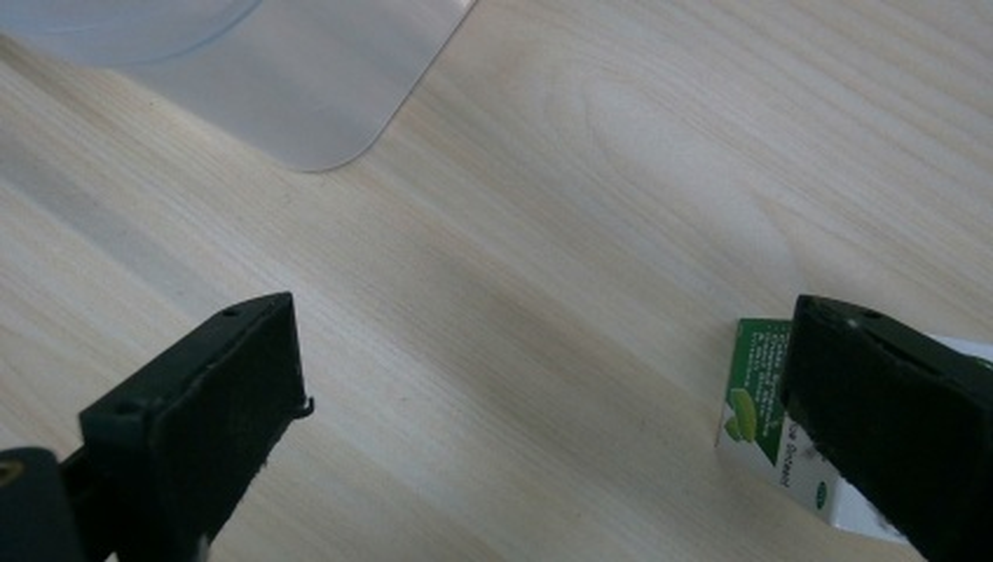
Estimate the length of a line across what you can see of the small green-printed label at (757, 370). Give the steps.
True span: about 3.8 cm
Edge pixels: (753, 442), (760, 320)
Apparent span = sqrt((760 - 753)^2 + (442 - 320)^2) = 122 px
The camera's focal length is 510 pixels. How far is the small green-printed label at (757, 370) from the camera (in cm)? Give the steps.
Depth = focal length * true span / apparent span = 510 * 3.8 / 122 = 15.9 cm
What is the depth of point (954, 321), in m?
0.170
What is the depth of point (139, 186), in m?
0.182
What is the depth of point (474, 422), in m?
0.173
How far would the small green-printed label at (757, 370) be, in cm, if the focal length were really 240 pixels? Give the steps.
Depth = focal length * true span / apparent span = 240 * 3.8 / 122 = 7.5 cm
